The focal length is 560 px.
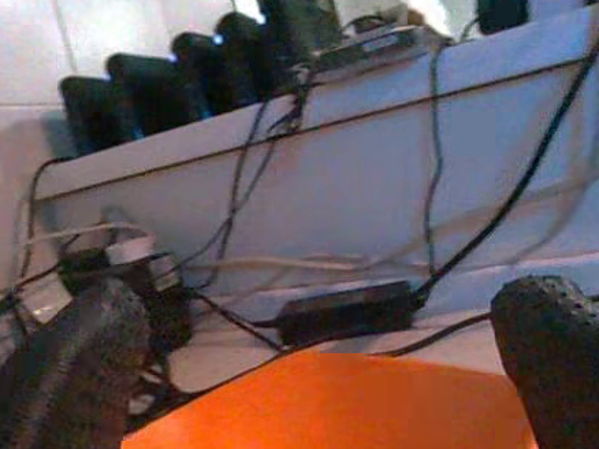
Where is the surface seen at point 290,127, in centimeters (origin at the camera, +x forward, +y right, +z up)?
(45.2, -0.7, 7.7)

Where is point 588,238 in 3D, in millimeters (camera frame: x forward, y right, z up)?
(477, 247, -13)

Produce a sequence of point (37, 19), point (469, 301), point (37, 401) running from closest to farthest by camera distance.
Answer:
point (37, 401) → point (469, 301) → point (37, 19)

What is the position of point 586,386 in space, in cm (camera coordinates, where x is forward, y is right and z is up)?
(7.2, 3.8, -2.1)

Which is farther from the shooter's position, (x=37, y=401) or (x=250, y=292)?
(x=250, y=292)

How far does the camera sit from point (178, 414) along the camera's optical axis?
0.964 feet

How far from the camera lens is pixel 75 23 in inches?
33.87

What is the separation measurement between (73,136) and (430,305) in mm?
515

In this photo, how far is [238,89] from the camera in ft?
2.08

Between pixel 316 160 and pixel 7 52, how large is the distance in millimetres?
484

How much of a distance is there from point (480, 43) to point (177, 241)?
38.6 cm

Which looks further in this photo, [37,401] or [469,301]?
[469,301]

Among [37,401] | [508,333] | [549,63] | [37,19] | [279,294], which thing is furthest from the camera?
[37,19]

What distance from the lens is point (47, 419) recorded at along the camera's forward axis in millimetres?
62

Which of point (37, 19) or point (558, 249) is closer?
point (558, 249)

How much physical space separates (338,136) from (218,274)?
0.706ft

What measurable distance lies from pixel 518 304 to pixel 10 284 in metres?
0.71

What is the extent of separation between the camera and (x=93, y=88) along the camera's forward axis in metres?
0.74

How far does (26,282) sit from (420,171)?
1.437ft

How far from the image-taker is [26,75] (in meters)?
0.76

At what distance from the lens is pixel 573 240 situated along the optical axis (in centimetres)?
48.2

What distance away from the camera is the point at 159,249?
67.2cm

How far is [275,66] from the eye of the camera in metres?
0.61
